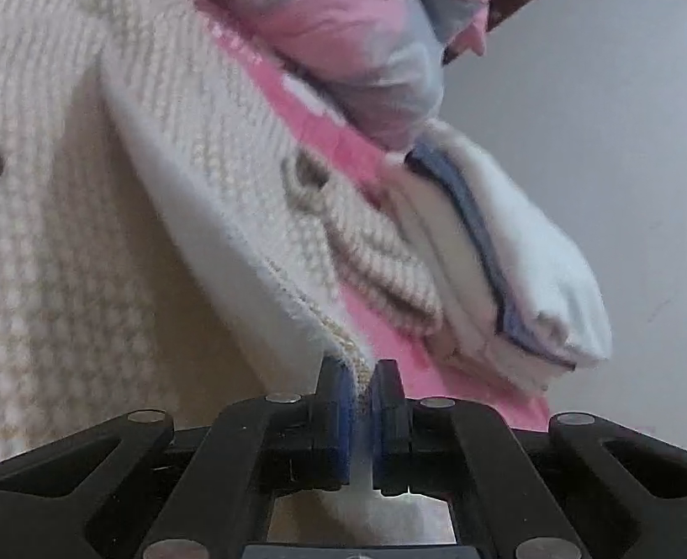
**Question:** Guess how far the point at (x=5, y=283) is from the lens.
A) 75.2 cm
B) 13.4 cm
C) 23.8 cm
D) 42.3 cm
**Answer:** C

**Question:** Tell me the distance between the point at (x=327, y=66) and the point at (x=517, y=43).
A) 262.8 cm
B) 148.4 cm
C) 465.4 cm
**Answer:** B

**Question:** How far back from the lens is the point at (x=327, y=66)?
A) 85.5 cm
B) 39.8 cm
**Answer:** A

